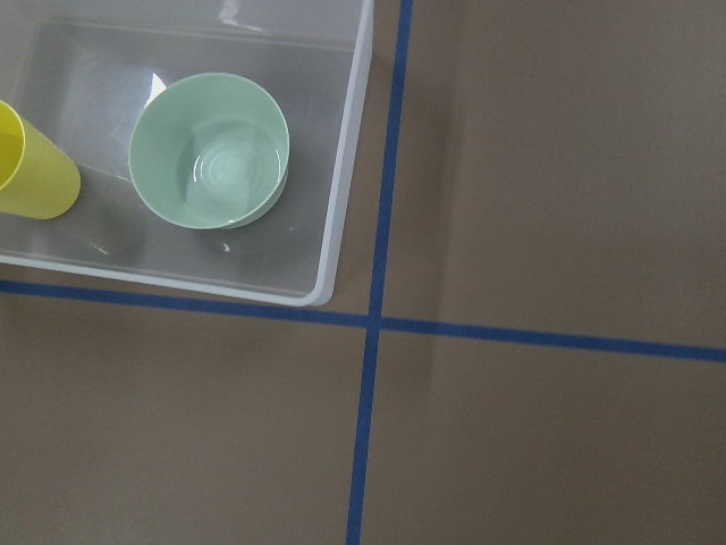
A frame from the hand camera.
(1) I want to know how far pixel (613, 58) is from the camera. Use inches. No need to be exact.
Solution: Close to 16 inches.
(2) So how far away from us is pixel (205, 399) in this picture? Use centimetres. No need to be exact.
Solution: 40 centimetres, roughly.
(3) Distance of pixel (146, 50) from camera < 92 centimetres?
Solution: Yes
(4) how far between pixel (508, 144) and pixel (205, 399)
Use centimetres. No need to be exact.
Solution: That's roughly 30 centimetres.
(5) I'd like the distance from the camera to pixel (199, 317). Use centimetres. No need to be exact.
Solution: About 41 centimetres.
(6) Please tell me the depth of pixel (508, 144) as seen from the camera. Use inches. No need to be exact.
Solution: About 16 inches.
